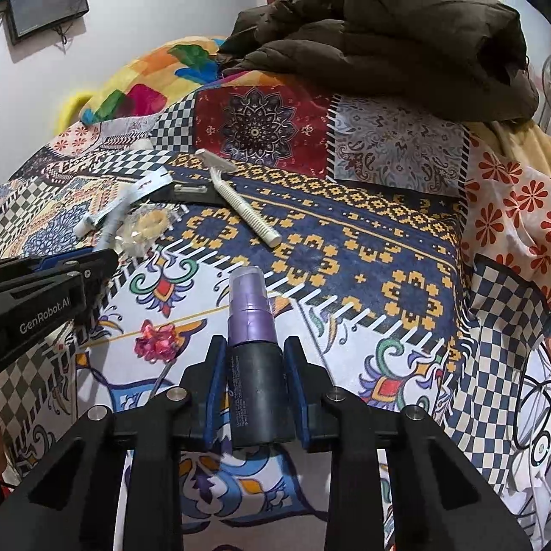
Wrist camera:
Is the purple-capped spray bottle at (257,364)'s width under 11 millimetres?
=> no
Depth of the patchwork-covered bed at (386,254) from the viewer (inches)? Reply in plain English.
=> From the viewpoint of this photo, the patchwork-covered bed at (386,254) is 6.0 inches away.
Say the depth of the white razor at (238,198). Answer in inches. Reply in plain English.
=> Measured from the camera, the white razor at (238,198) is 7.1 inches away.
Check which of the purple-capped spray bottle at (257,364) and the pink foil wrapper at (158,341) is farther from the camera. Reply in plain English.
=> Between the pink foil wrapper at (158,341) and the purple-capped spray bottle at (257,364), the one that lies farther from the camera is the pink foil wrapper.
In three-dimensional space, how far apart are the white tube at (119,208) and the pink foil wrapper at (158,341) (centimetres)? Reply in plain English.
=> Measured in 3D, the distance from the white tube at (119,208) to the pink foil wrapper at (158,341) is 13.3 centimetres.
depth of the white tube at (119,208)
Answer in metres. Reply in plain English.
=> The camera is separated from the white tube at (119,208) by 0.202 metres.
